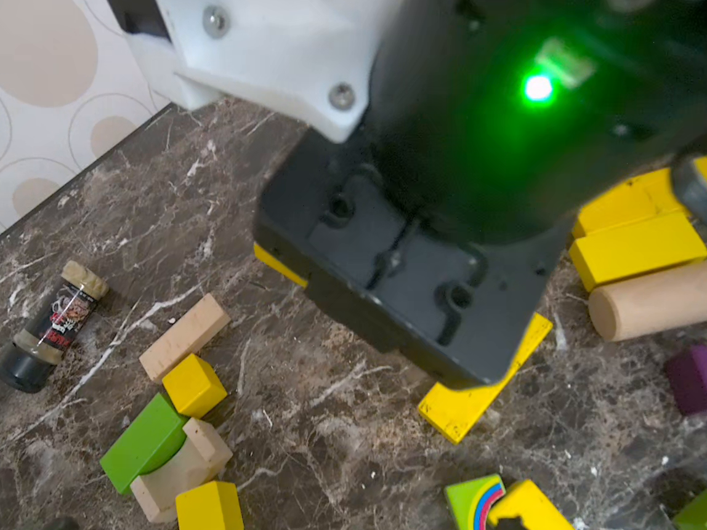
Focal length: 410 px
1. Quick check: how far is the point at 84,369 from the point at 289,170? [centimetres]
About 33.0 centimetres.
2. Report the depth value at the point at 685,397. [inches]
About 9.9 inches.
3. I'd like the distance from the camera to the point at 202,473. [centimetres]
About 25.9 centimetres.
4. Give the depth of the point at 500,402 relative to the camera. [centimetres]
About 26.8 centimetres.
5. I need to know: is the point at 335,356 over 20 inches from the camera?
No.
